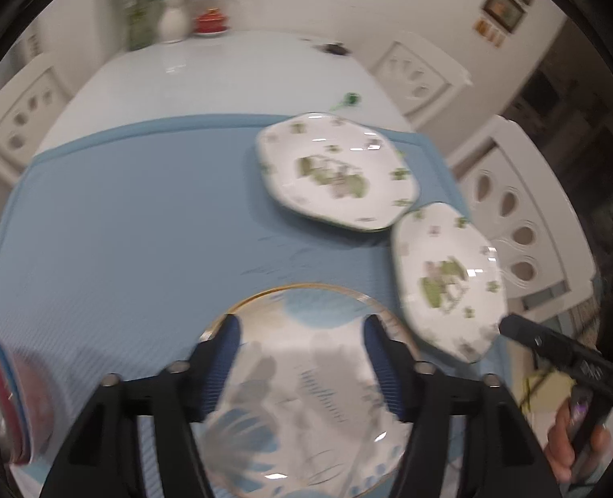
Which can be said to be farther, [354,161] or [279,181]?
[354,161]

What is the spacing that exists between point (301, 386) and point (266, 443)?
0.062m

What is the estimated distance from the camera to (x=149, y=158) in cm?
25.1

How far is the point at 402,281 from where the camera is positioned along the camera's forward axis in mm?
229

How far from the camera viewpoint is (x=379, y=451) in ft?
0.547

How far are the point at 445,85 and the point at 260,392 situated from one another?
69.1cm

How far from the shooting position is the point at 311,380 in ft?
0.626

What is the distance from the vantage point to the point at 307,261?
0.791ft

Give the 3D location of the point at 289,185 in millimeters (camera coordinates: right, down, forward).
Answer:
(-19, -70, 266)

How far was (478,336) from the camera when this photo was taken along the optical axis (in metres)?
0.227

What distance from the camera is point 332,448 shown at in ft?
0.543

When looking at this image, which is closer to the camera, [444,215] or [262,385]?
[262,385]

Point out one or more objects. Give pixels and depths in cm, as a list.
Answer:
- blue mat (121, 228): 20.8 cm
- counter (222, 67): 40.7 cm
- round plate (302, 389): 18.7 cm

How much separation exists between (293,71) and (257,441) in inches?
24.60

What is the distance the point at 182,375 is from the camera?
6.9 cm

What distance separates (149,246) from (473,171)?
20.86 inches

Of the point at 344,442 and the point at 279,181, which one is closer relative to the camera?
the point at 344,442

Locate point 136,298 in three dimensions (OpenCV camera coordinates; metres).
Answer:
(-0.156, 0.045, 0.185)
